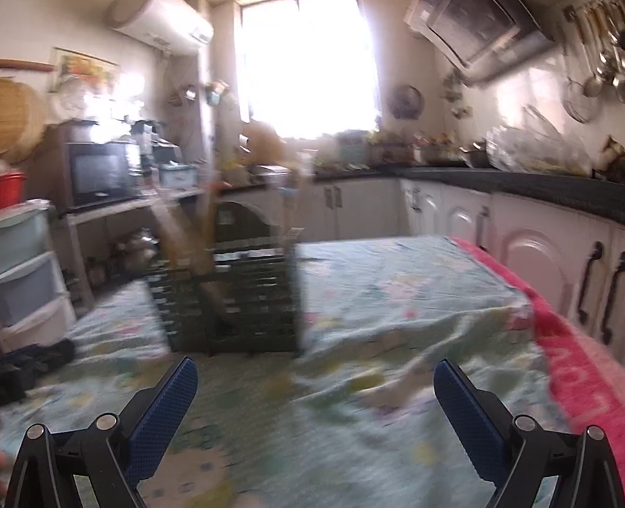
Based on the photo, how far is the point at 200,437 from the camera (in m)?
0.184

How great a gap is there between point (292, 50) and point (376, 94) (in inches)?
34.73

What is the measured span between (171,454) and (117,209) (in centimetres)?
117.9

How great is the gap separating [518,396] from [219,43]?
303.8 centimetres

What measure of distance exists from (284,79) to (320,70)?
32.6cm

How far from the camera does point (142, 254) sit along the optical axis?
1210mm

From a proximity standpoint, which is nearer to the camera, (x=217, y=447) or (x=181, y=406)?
(x=181, y=406)

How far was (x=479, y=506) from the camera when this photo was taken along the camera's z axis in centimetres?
10.0

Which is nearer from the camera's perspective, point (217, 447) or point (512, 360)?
point (217, 447)

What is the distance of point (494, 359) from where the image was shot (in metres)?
0.226

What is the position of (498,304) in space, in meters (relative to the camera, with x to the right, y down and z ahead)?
(0.242, 0.061, 0.324)

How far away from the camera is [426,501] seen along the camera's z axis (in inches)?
4.27

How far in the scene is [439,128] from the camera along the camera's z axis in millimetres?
2096

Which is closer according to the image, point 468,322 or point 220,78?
point 468,322

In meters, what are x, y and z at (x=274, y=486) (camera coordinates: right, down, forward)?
(-0.025, 0.144, 0.140)

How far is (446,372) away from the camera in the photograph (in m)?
0.094

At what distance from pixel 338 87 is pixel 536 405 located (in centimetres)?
261.4

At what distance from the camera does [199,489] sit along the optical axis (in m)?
0.136

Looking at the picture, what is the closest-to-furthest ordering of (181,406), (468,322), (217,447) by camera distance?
(181,406)
(217,447)
(468,322)

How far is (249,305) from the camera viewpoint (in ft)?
0.953

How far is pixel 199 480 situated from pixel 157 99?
7.865 ft

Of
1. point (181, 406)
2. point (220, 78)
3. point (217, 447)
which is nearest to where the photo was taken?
point (181, 406)

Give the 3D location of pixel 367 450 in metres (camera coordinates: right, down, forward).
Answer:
(0.037, 0.132, 0.164)
